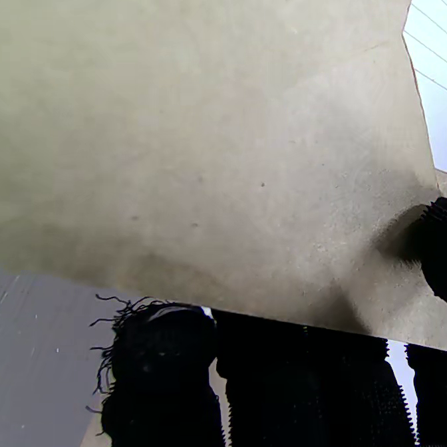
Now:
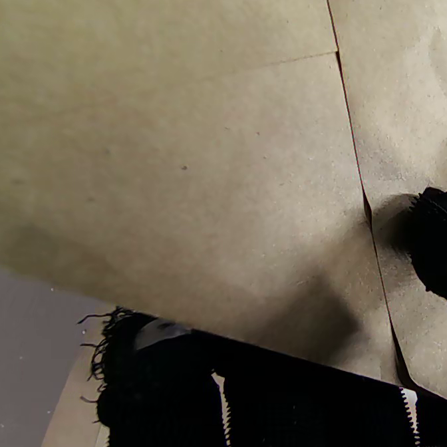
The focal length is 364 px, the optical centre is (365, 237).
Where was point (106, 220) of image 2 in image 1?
moved
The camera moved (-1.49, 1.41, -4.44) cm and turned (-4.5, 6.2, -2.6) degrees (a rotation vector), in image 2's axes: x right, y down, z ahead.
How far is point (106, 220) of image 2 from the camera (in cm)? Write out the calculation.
In image 1: it moved, so can't triangulate
Depth ≈ 6.5 cm
